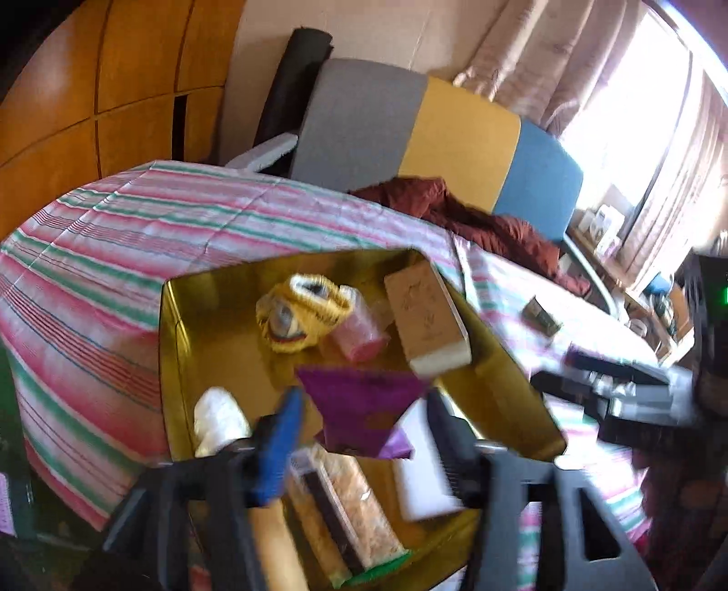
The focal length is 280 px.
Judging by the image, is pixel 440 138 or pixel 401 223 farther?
pixel 440 138

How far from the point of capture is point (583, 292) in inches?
25.60

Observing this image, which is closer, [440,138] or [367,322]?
[367,322]

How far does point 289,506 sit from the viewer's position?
0.492 ft

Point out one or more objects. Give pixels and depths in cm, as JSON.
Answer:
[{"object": "gold tray", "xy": [178, 327], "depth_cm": 22.4}]

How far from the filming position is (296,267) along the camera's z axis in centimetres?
26.5

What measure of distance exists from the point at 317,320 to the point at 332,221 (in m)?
0.248

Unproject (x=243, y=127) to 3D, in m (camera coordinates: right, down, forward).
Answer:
(-0.572, -0.923, 1.028)

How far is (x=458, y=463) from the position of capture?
0.071 metres

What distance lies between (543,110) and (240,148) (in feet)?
4.626

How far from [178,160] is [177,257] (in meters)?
0.911

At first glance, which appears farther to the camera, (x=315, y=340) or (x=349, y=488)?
(x=315, y=340)

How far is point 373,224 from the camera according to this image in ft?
1.454

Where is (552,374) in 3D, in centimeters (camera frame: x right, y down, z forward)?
(11.4, 3.4, 13.8)

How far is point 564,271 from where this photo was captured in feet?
4.334

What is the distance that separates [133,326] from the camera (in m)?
0.212

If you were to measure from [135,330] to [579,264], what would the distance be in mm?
1268

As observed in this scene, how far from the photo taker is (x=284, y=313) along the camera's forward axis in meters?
0.208
